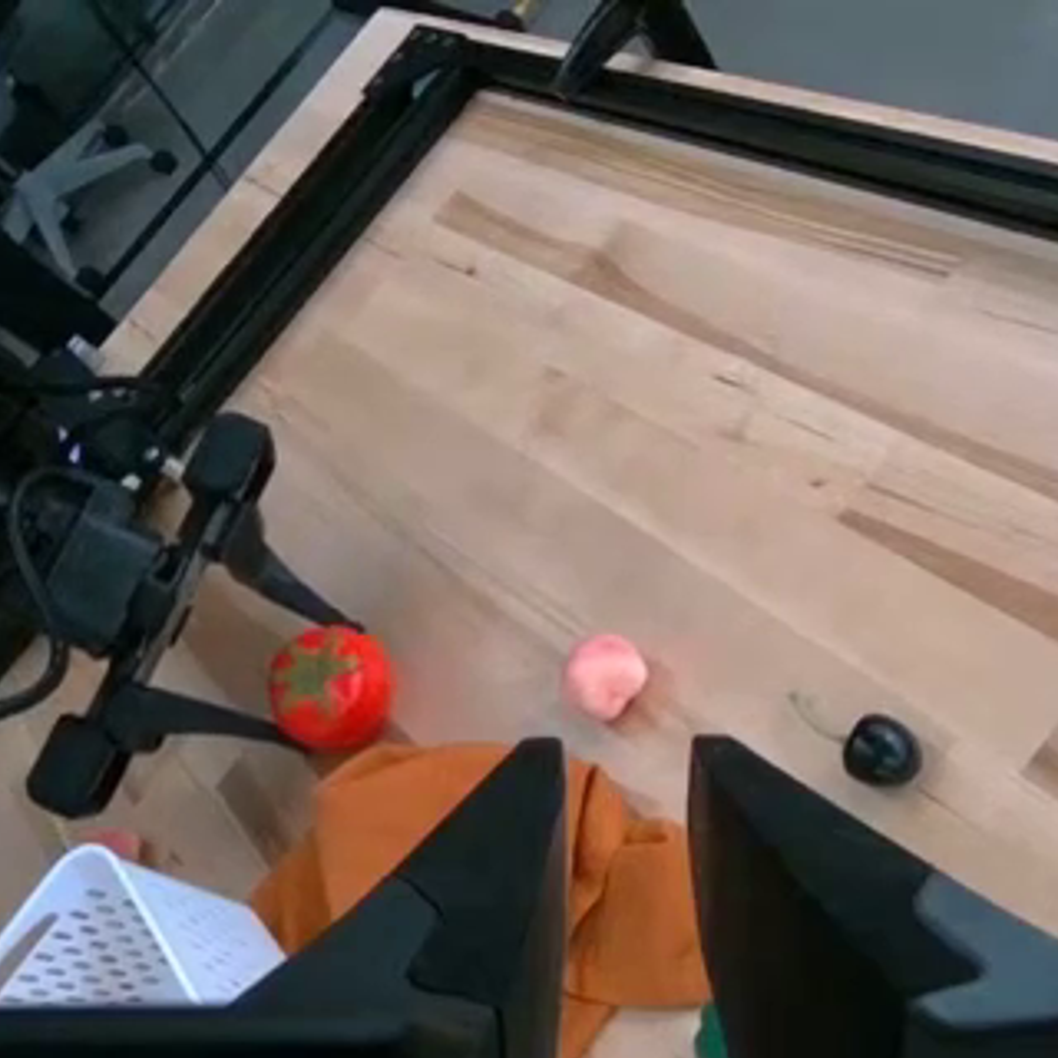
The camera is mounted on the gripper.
Question: Suppose the robot picks up the small pink fruit at <606, 672>, then the tomato at <328, 676>. Which way does its hand move between the picks, right or left?
Answer: Left

Question: After swapping the tomato at <328, 676> with the small pink fruit at <606, 672>, is the small pink fruit at <606, 672> on the right or left side of the tomato at <328, 676>, as seen by the camera?
Answer: Left

